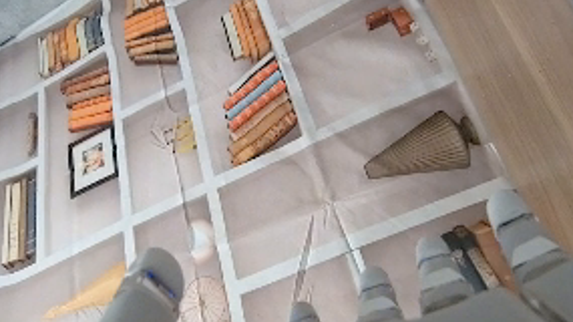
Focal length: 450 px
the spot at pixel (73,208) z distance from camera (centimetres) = 71
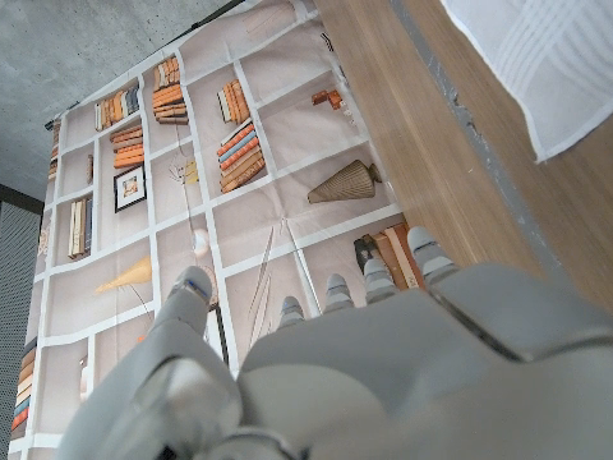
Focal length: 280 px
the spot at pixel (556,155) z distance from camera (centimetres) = 19
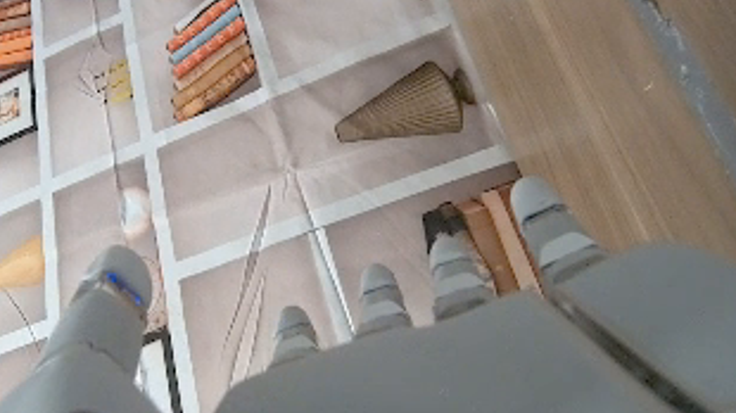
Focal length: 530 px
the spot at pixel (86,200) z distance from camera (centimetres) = 56
